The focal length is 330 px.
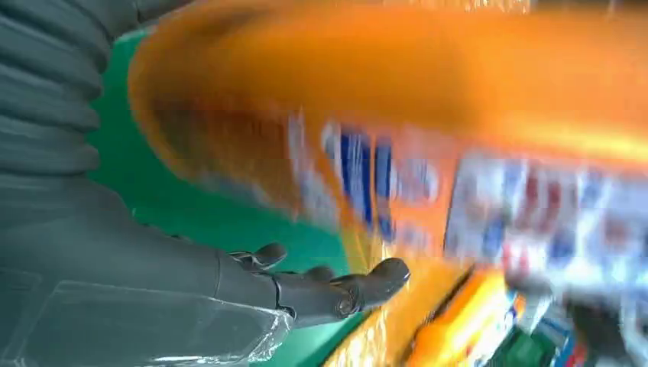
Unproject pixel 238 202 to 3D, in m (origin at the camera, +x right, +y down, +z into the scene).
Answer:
(-0.058, 0.012, 0.224)

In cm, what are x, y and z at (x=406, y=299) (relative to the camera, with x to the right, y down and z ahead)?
(10.3, 14.3, 41.6)

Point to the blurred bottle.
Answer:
[428, 114]

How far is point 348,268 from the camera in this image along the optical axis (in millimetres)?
327

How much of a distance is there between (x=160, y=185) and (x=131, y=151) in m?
0.025

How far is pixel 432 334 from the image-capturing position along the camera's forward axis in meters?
0.486

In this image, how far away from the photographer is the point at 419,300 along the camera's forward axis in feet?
1.461

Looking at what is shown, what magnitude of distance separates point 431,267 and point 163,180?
358 mm

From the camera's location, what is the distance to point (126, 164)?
0.172m

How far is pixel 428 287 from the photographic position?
1.473 feet

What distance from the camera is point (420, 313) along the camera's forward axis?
0.463m

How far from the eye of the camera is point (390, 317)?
406 mm

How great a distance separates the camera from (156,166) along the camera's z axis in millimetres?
182
